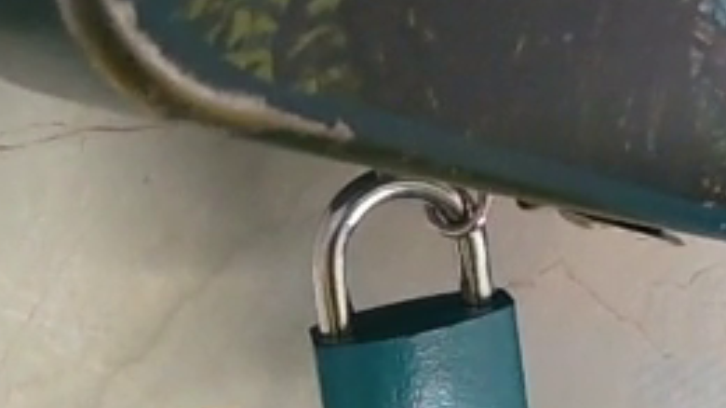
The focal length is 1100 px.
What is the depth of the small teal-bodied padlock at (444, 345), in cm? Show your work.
Actual size ≈ 2.4 cm
Endpoints: (315, 365), (517, 334)
Size in pixels = sqrt((517 - 315)^2 + (365 - 334)^2) = 204 px
Distance = focal length * actual size / size in pixels = 1100 * 2.4 / 204 = 12.9 cm
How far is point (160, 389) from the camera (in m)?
0.153
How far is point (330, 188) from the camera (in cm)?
18.0
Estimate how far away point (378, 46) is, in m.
0.061
